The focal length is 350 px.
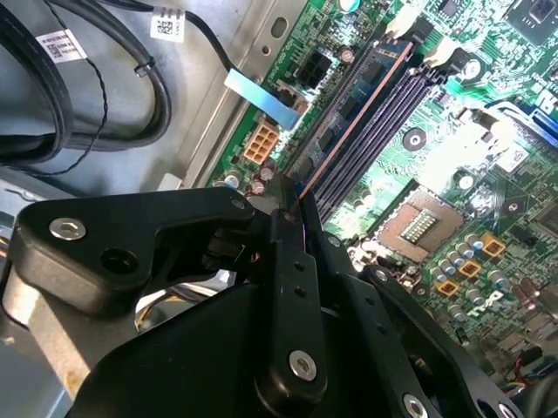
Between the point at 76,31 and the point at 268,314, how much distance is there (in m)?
0.164

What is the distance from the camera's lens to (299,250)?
0.102m

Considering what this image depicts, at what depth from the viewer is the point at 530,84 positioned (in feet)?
0.531

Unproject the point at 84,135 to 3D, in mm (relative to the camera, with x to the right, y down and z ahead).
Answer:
(-99, -37, 174)

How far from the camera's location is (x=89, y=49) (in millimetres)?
165

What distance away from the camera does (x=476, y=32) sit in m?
0.151

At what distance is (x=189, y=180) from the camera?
197mm

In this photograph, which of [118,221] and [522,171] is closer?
[118,221]

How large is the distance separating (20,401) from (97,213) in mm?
131

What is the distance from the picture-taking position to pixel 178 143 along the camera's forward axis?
0.190 meters

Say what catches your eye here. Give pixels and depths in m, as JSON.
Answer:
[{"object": "ram", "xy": [349, 121], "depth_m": 0.165}]

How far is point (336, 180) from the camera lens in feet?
0.591

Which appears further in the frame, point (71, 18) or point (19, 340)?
point (71, 18)

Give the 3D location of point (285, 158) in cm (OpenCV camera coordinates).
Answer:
(0.4, -2.5, 17.4)

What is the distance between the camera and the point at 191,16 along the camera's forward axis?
15.0cm

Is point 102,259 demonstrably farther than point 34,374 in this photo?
No

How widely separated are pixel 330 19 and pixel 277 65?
0.030 m

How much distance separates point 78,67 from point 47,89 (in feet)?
0.107
